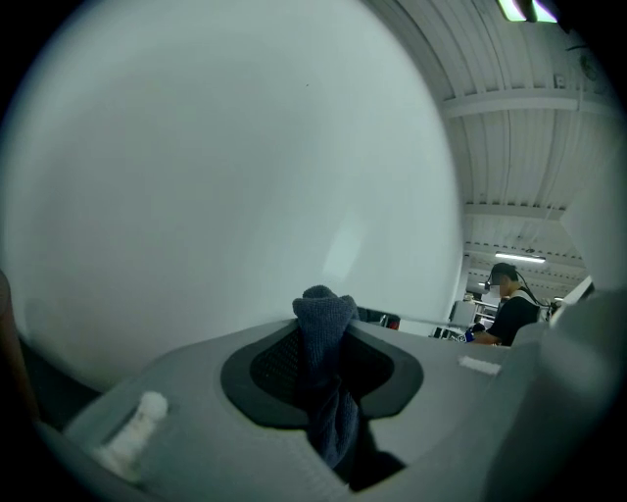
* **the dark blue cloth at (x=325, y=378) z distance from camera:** 0.085 m
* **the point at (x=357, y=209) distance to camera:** 0.180 m
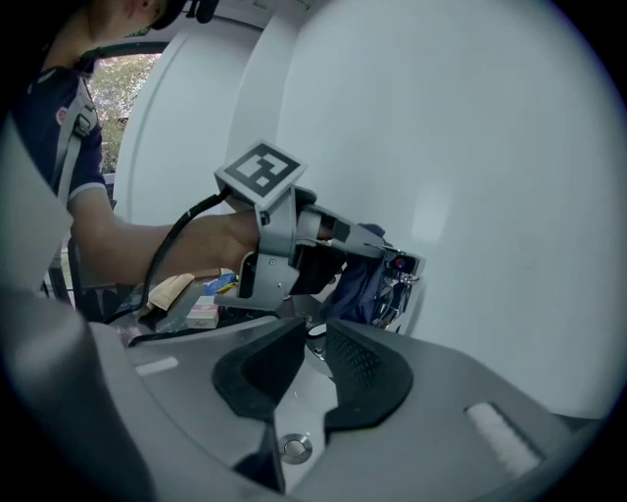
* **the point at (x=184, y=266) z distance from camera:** 0.126 m
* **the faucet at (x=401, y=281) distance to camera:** 0.148 m
